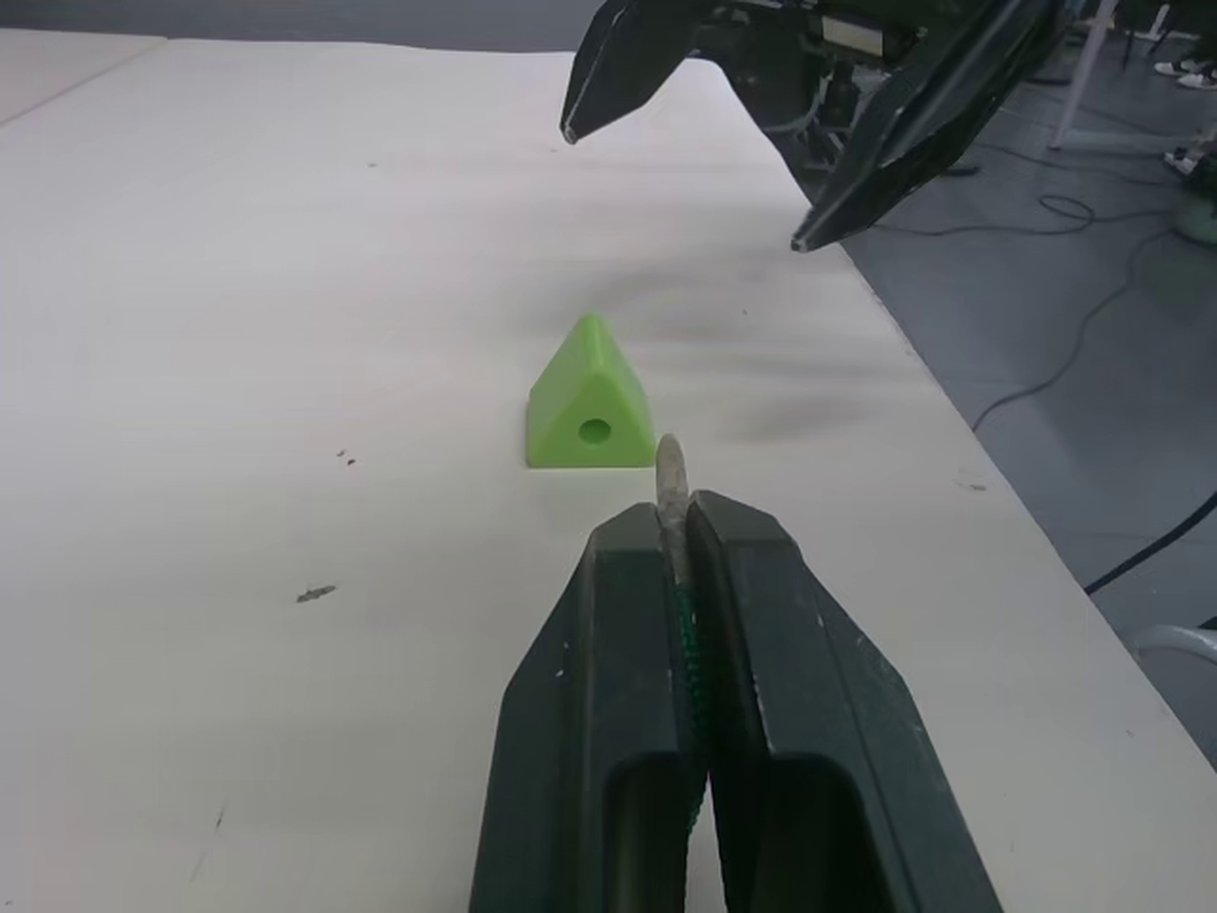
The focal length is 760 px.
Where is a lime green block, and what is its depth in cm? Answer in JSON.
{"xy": [590, 417], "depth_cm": 18.0}
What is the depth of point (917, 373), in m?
0.232
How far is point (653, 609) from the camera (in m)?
0.070
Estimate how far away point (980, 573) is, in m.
0.169
